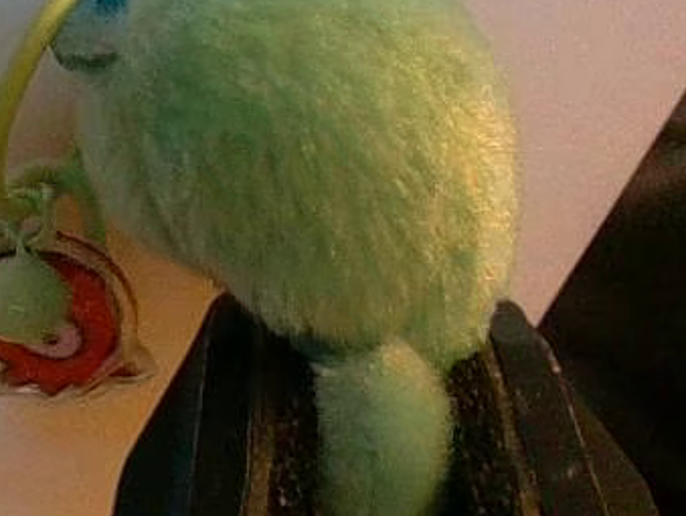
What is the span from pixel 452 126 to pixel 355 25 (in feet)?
0.042

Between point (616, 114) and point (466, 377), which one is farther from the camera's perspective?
point (616, 114)

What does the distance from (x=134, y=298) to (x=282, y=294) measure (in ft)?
0.131

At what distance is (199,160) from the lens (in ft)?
0.234

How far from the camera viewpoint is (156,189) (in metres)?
0.074

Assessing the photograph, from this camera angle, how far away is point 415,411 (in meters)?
0.073

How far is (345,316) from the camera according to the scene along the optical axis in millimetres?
73

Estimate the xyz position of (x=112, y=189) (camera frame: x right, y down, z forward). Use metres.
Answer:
(-0.023, -0.007, 0.079)

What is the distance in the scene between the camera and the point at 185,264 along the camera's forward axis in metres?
0.077

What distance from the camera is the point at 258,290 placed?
0.073 m

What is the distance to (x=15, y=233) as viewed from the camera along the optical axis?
0.323ft

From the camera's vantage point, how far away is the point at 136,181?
76 millimetres

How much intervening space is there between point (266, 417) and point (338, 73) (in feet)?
0.100

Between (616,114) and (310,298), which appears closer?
(310,298)

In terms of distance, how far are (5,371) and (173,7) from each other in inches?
2.41

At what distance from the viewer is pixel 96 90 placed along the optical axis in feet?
0.255

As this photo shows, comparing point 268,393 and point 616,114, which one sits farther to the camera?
point 616,114

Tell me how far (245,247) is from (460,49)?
2.8 centimetres

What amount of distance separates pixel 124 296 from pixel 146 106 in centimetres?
3.9

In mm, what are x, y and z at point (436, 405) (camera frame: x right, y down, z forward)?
(8, 13, 75)

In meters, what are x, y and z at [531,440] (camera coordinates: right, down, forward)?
(0.016, 0.015, 0.074)
